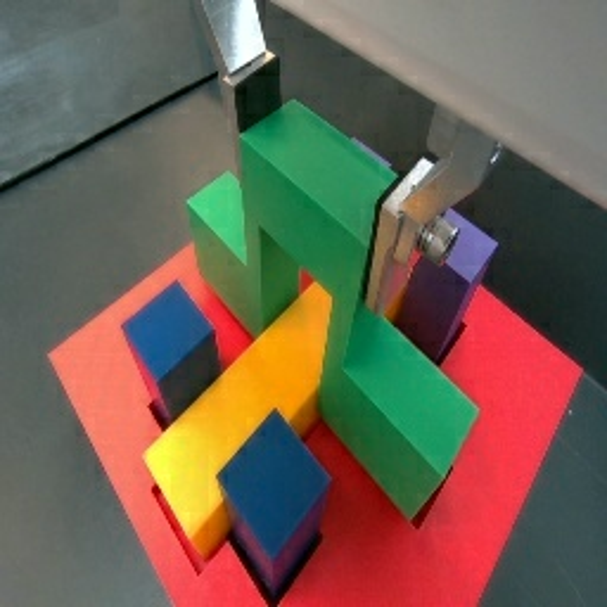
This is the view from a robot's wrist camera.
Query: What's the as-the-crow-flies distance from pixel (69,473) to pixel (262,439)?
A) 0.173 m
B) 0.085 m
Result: A
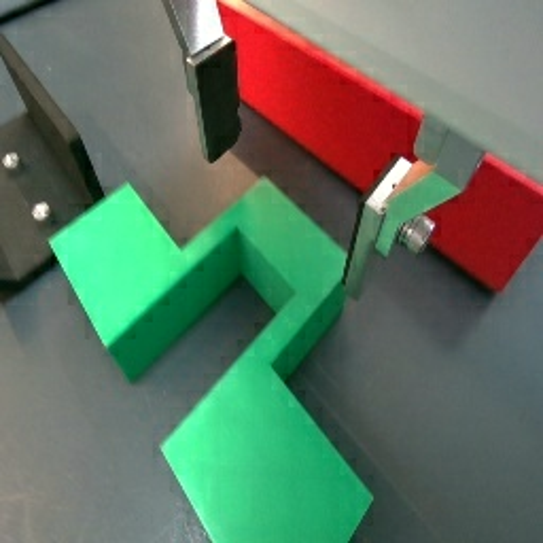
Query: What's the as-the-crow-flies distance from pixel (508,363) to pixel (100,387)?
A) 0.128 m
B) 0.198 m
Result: B
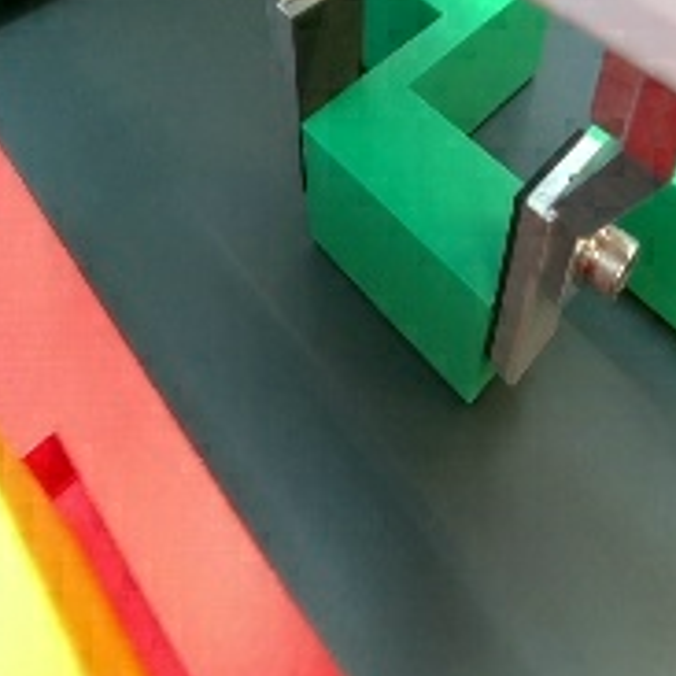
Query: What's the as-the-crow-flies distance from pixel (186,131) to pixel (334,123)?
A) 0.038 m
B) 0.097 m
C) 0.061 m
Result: C
